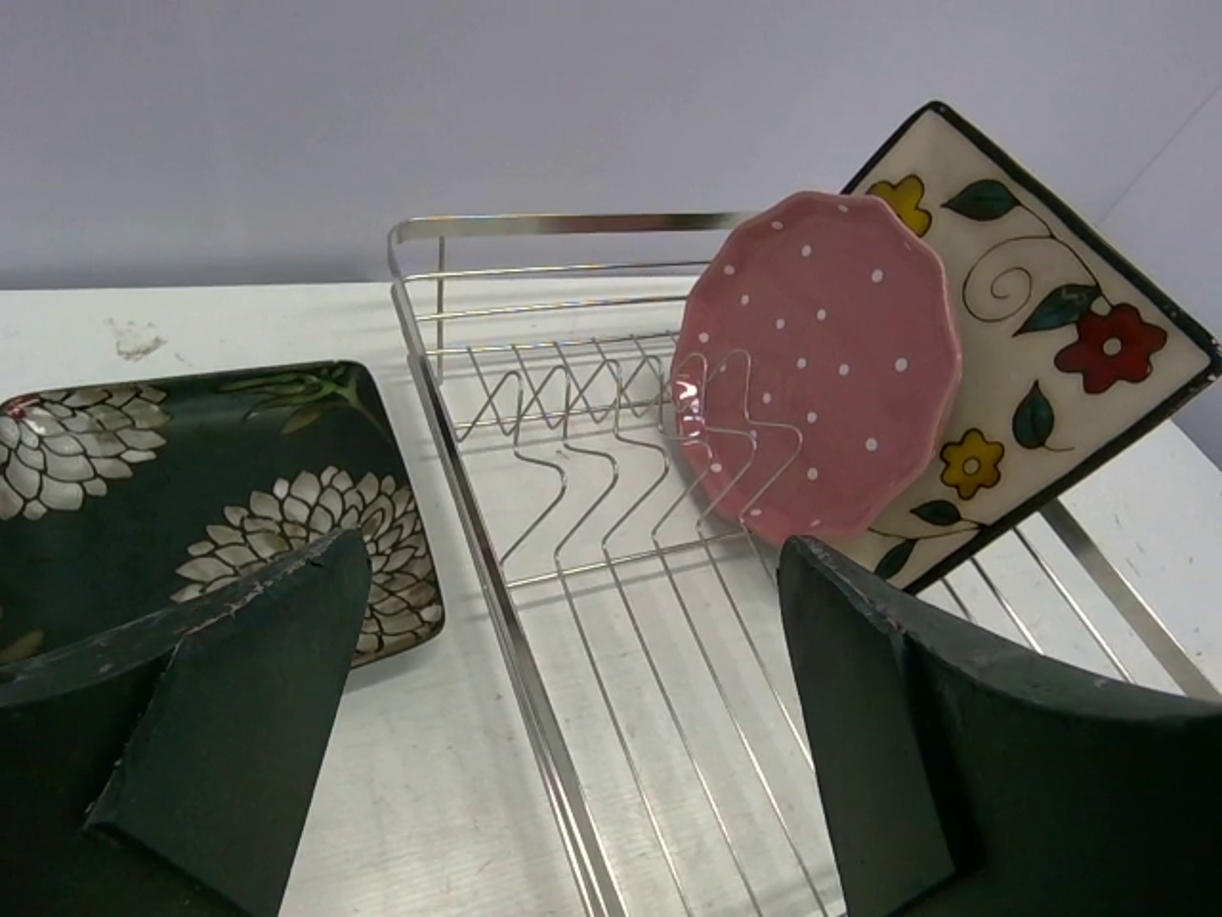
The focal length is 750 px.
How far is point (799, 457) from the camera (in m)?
0.43
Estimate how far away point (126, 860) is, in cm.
7.6
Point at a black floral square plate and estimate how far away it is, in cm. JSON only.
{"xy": [149, 491], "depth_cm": 38.7}
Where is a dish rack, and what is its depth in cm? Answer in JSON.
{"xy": [634, 612], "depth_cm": 42.7}
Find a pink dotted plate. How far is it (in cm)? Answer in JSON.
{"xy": [816, 371], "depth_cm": 41.8}
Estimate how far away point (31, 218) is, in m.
0.44
